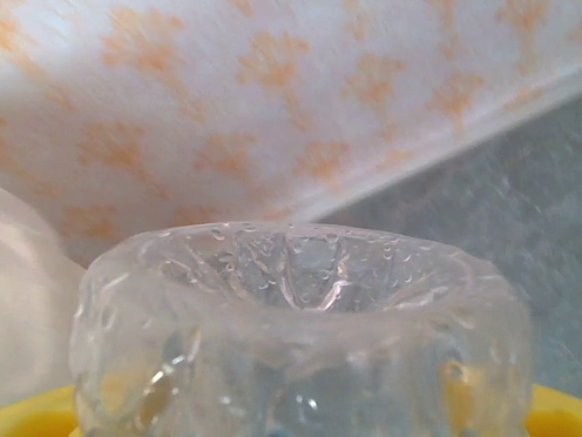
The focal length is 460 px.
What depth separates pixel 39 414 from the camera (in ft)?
0.231

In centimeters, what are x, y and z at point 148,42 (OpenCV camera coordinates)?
(-9.6, -11.9, 30.9)

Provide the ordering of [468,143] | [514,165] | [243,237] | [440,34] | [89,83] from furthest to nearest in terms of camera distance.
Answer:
[468,143] → [514,165] → [440,34] → [89,83] → [243,237]

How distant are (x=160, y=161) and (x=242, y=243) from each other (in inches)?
10.88

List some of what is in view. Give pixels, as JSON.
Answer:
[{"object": "clear bottle", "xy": [300, 358]}]

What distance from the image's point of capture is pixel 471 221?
40.2 centimetres

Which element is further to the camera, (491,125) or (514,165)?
(491,125)

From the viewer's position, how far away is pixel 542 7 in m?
0.380

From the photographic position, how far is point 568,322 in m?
0.338

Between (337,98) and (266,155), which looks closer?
(337,98)

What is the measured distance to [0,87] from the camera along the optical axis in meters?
0.305

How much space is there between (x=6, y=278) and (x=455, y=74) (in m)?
0.384

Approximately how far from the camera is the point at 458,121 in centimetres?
45.7

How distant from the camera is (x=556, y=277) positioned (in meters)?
0.355

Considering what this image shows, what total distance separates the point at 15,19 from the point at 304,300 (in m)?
0.256

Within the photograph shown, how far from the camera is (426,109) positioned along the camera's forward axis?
437 mm

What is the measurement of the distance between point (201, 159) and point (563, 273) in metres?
0.313

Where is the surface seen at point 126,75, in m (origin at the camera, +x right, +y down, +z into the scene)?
(-0.116, -0.101, 0.323)
